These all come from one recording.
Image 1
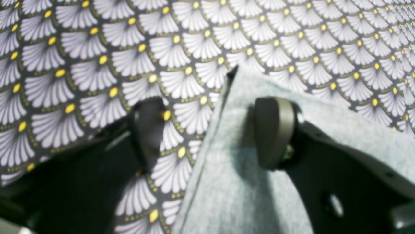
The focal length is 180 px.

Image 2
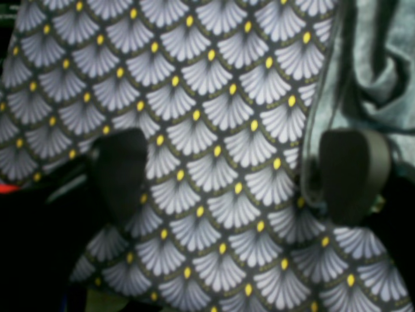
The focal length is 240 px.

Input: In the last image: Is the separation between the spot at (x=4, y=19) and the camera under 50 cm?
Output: No
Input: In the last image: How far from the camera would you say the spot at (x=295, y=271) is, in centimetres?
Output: About 13.5 cm.
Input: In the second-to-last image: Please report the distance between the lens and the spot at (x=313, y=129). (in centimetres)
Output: Looks like 8.0 cm.
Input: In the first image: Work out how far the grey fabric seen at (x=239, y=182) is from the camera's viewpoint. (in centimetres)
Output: Roughly 11.2 cm from the viewpoint.
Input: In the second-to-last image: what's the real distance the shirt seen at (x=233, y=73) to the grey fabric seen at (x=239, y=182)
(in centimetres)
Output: Estimated: 7.8 cm.
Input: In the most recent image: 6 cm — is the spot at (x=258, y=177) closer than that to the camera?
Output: No
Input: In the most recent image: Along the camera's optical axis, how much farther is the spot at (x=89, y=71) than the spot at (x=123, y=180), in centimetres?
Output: The spot at (x=89, y=71) sits 8.0 cm further back.
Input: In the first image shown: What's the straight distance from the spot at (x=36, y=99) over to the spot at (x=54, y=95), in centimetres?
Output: About 1.1 cm.
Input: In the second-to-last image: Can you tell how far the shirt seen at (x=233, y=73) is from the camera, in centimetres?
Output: Its depth is about 13.4 cm.
